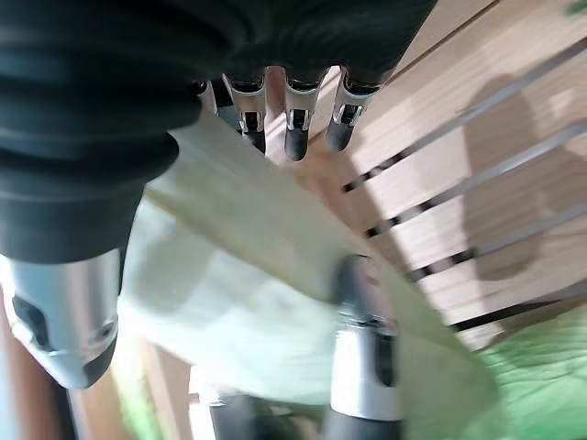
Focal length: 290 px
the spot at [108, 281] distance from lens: 7 centimetres
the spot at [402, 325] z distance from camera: 13 centimetres
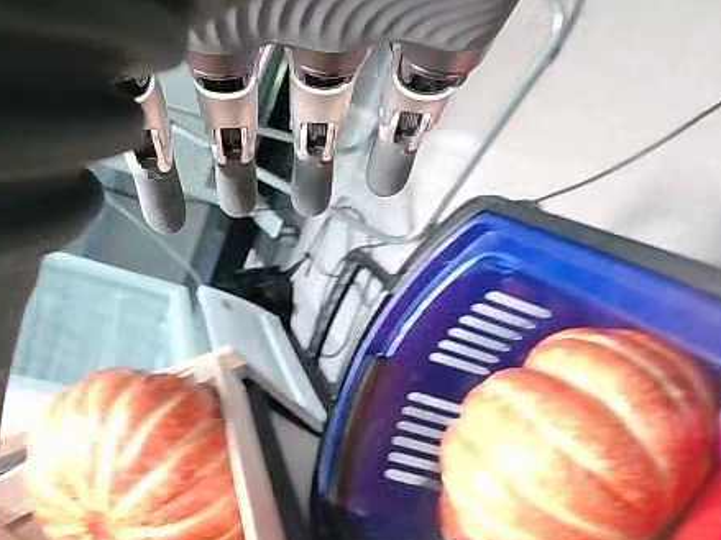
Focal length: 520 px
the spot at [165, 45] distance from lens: 6 centimetres
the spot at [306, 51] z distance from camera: 11 centimetres
